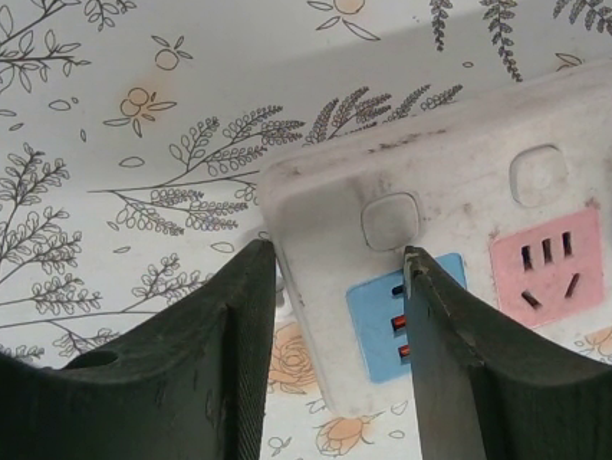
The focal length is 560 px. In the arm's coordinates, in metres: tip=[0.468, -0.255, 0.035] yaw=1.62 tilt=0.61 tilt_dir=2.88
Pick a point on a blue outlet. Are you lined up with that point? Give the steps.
Blue outlet: pixel (377, 299)
Where the gripper would land if it went straight down: (336, 256)
Gap right in the image ≈ 0.010 m
Gap up in the image ≈ -0.013 m
Image right, in the arm's axes = (cos(yaw), sin(yaw)) = (cos(1.62), sin(1.62)) = (-0.049, 0.999)
Image up, in the arm's axes = (-sin(yaw), cos(yaw)) = (-0.999, -0.049)
Move = gap right × image right + gap up × image up = 0.010 × (-0.049, 0.999) + (-0.013) × (-0.999, -0.049) = (0.012, 0.011) m
Goal = tip + move = (0.468, -0.255) + (0.012, 0.011) = (0.480, -0.244) m
Length of the move = √(0.012² + 0.011²) = 0.016 m
Lined up (within 0.02 m)? 0.016 < 0.02, so yes
